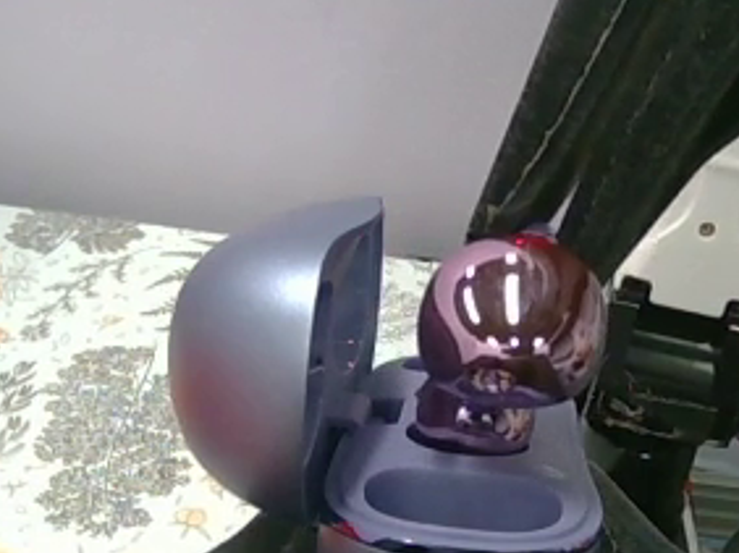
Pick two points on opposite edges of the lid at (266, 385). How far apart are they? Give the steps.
Real size ≈ 2.9 cm
Opposite edges: (253, 505), (286, 213)
Apparent size = √((286 - 253)² + (505 - 213)²) = 294 px
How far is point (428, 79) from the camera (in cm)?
71.3
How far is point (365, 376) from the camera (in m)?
0.118
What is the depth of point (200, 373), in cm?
9.1
